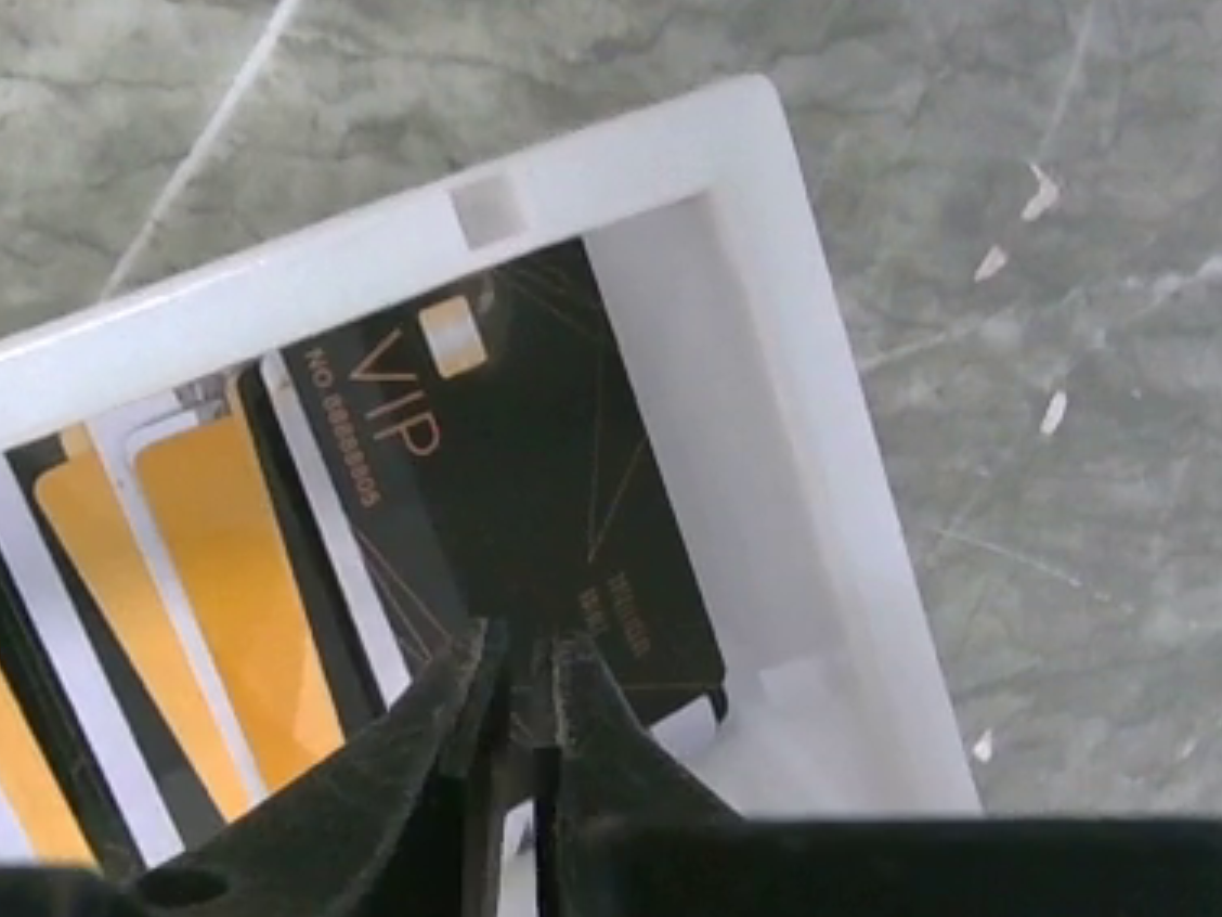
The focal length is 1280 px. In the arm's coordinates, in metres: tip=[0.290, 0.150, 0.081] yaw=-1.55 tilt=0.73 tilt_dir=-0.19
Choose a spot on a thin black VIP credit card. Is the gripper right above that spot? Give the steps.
Thin black VIP credit card: at (476, 424)
Spot straight below the gripper: (485, 541)
Error right in the image ≈ -0.001 m
Error up in the image ≈ 0.018 m
Image right, in the arm's axes = (cos(yaw), sin(yaw)) = (cos(-1.55), sin(-1.55)) = (0.021, -1.000)
Image up, in the arm's axes = (-sin(yaw), cos(yaw)) = (1.000, 0.021)
Move = error right * image right + error up * image up = -0.001 * (0.021, -1.000) + 0.018 * (1.000, 0.021) = (0.018, 0.001) m
Target = tip + move = (0.290, 0.150) + (0.018, 0.001) = (0.308, 0.151) m
Length of the move = sqrt(0.018^2 + 0.001^2) = 0.018 m
Lined up (within 0.02 m)? 0.018 < 0.02, so yes
